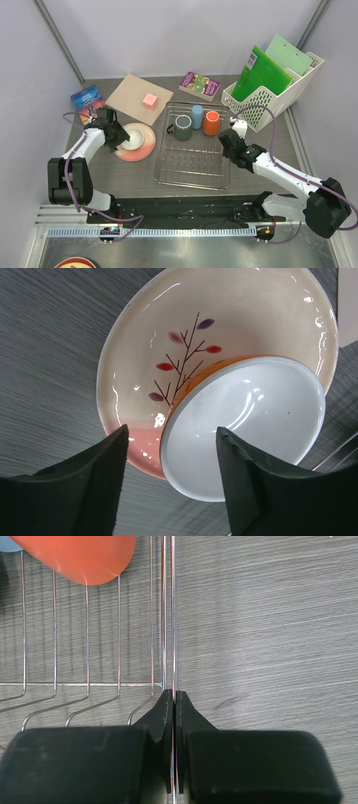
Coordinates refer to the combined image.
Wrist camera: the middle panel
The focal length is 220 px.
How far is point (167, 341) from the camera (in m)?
0.158
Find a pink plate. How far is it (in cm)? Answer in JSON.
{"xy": [240, 318], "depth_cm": 16.8}
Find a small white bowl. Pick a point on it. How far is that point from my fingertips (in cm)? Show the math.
Where the fingertips would meet: at (174, 430), depth: about 14.9 cm
Small white bowl: at (251, 418), depth: about 19.2 cm
Ahead = object depth - fingertip depth = 19.2 - 14.9 = 4.3 cm
Right of the fingertips: about 6.7 cm
Down from the fingertips: about -0.5 cm
Straight-line distance = sqrt(ahead^2 + right^2 + down^2) = sqrt(4.3^2 + 6.7^2 + (-0.5)^2) = 8.0 cm
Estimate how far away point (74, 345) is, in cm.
15.0
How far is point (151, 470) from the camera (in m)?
0.208
